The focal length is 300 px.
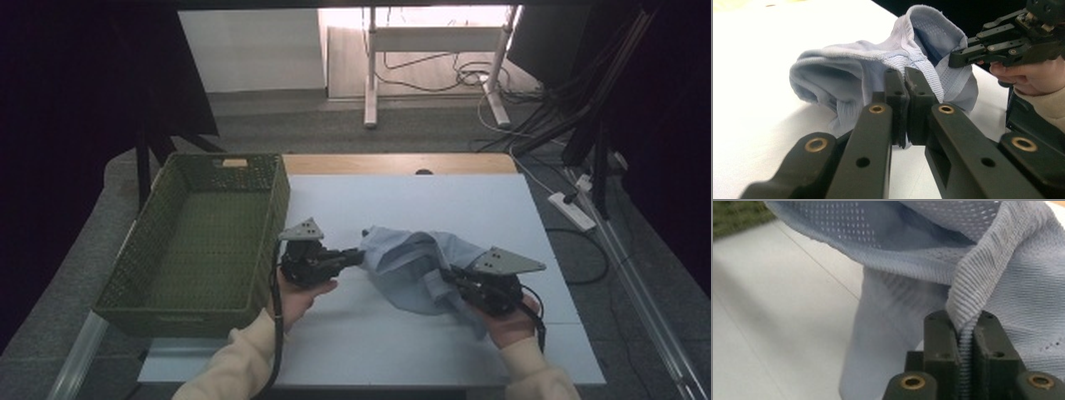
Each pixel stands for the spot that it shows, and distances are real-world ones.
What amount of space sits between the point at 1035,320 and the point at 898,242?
0.308ft

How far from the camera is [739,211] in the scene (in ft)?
1.172

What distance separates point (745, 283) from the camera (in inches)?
11.95

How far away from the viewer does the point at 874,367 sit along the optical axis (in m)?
0.206

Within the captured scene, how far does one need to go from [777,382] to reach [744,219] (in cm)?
22.0

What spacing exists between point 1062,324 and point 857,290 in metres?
0.195

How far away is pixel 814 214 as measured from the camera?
0.584 ft

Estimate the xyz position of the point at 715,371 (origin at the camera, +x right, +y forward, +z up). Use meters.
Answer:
(-0.125, 0.234, -0.052)

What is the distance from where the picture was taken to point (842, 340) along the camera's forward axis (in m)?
0.245

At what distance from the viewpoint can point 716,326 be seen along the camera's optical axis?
0.266m

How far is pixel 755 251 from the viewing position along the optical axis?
0.341 metres

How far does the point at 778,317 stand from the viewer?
0.879 ft

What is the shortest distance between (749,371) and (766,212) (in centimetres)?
21.3

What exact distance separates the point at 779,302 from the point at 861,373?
113mm

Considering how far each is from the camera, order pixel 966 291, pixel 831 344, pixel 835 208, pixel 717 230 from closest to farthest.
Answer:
pixel 966 291
pixel 835 208
pixel 831 344
pixel 717 230

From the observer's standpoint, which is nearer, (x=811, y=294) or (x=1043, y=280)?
(x=1043, y=280)

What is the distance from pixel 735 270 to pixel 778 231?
0.237ft

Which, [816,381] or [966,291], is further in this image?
[816,381]

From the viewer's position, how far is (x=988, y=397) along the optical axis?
0.230 feet

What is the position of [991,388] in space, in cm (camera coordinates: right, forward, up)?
(2.5, 6.9, -2.1)

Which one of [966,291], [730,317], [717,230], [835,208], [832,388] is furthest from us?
[717,230]

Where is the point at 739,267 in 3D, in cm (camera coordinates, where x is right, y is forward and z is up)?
(-14.5, 32.2, 3.2)

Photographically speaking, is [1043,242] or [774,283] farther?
[774,283]
